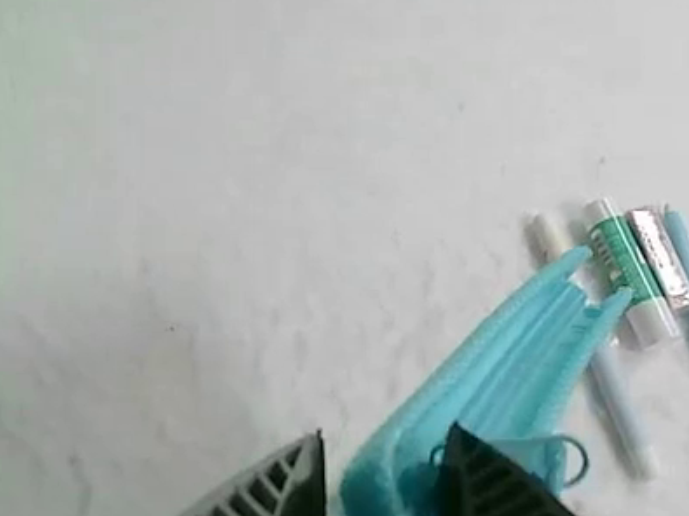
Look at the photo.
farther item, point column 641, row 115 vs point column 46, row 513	point column 641, row 115
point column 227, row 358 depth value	13.8 inches
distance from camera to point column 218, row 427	13.3 inches
